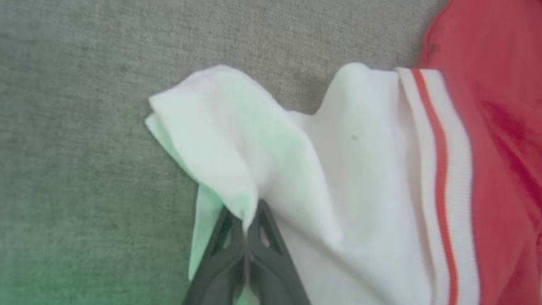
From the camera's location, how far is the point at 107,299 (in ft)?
0.268

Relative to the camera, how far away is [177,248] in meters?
0.092

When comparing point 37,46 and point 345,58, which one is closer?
point 37,46

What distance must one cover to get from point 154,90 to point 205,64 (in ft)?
0.068

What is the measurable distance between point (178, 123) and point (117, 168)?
0.075ft

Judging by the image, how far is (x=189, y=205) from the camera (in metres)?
0.096

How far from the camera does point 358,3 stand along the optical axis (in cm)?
15.2

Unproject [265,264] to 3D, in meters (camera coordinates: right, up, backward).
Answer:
(-0.001, -0.028, -0.074)

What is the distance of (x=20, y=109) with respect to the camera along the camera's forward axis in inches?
3.21

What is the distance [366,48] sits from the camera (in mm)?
146

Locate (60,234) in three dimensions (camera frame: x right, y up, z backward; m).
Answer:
(-0.059, -0.023, -0.080)

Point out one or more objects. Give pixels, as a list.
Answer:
- sleeve [252,146]

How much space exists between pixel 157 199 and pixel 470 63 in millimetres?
174

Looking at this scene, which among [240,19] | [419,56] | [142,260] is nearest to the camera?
[142,260]

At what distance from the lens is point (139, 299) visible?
3.35 inches

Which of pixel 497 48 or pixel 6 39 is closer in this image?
pixel 6 39

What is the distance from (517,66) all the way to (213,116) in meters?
0.200

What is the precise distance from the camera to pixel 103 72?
0.307ft
